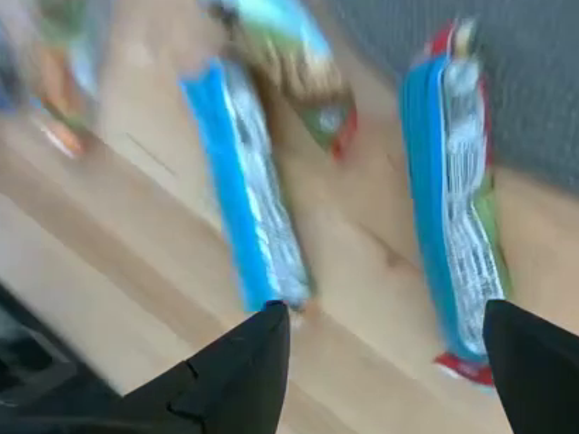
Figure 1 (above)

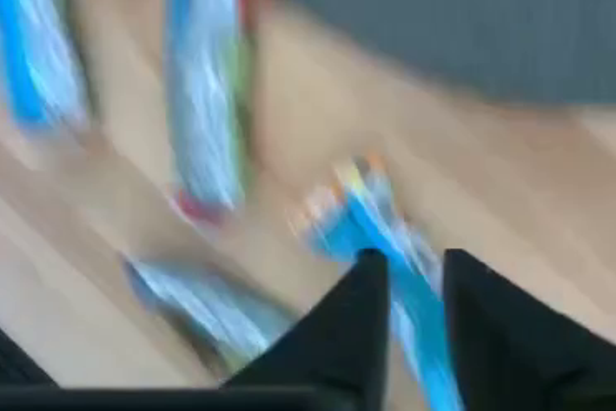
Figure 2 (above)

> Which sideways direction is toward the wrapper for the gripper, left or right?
Left
